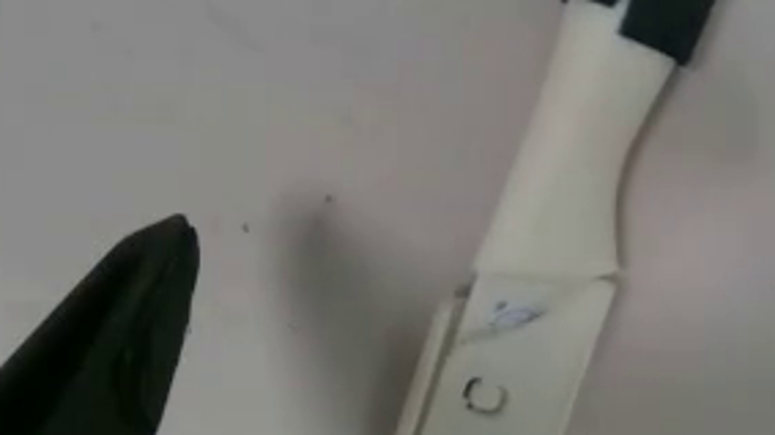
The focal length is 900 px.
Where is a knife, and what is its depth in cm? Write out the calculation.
Pixel: (518, 326)
Edge pixels: (489, 232), (615, 278)
Apparent size = √((615 - 489)² + (278 - 232)²) = 134 px
Physical size ≈ 2.2 cm
Distance from the camera = focal length × physical size / apparent size = 900 × 2.2 / 134 = 14.8 cm
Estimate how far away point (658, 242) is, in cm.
14.4
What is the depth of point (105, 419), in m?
0.090
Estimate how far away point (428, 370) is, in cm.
14.5
